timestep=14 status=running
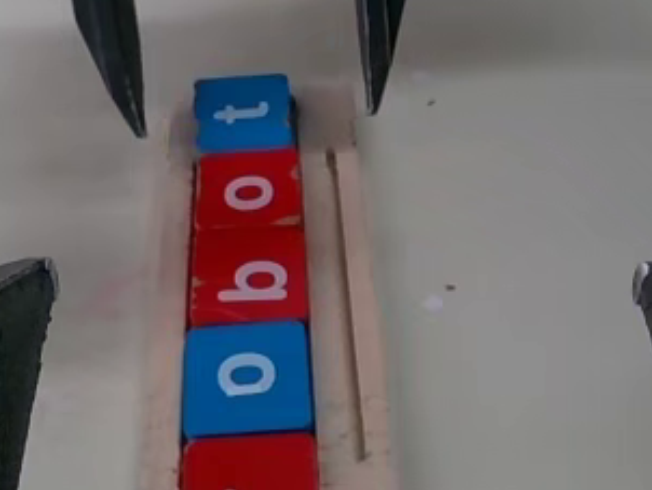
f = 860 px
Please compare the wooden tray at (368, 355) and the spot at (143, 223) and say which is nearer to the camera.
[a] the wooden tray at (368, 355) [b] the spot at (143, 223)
[a] the wooden tray at (368, 355)
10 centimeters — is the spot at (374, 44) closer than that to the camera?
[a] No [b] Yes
[a] No
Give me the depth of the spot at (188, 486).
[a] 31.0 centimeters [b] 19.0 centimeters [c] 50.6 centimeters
[b] 19.0 centimeters
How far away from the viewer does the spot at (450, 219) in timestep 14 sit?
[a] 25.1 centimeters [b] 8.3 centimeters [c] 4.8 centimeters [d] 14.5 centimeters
[a] 25.1 centimeters
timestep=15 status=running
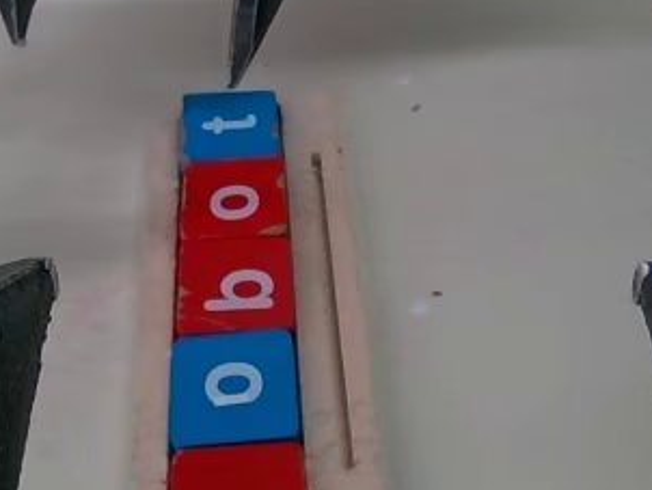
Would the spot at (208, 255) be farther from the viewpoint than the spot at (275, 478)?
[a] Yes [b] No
[a] Yes
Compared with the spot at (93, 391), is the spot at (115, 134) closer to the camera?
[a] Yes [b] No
[b] No
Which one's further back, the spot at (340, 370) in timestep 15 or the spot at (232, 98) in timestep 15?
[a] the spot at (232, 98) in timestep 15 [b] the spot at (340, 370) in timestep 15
[a] the spot at (232, 98) in timestep 15
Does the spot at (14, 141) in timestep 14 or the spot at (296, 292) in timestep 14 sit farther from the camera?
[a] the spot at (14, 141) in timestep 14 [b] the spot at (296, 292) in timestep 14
[a] the spot at (14, 141) in timestep 14
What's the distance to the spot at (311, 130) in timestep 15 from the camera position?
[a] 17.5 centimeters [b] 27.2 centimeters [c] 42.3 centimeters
[b] 27.2 centimeters
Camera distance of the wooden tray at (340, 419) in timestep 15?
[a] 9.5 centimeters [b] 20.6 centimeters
[b] 20.6 centimeters
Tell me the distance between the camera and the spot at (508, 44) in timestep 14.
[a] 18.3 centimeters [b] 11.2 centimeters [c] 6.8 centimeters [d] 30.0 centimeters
[d] 30.0 centimeters
